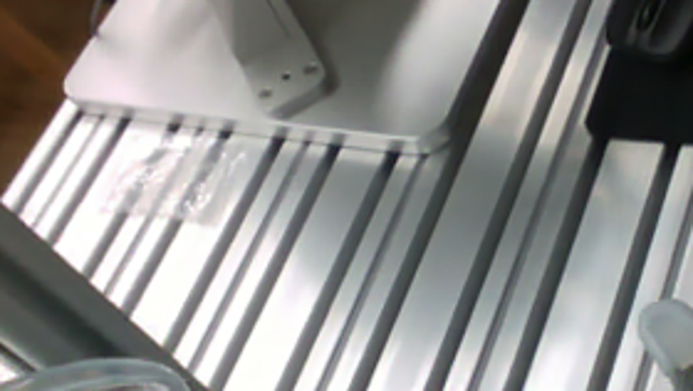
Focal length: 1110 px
What depth would a depth sensor at the camera report for point (456, 147) (mm)? Leave out the unit.
628
What depth would a depth sensor at the camera report for point (471, 144) (mm)? Leave out the unit.
625
What depth would a depth sensor at the camera report for point (144, 236) (mm)? Leave out the unit.
677
What depth would a depth sensor at the camera report for point (105, 246) (mm)? Leave out the unit.
685
What depth would a depth sensor at the camera report for point (649, 199) (mm)? Leave out the unit.
559
What depth would a depth sensor at the camera report for point (253, 211) (mm)? Leave out the unit.
655
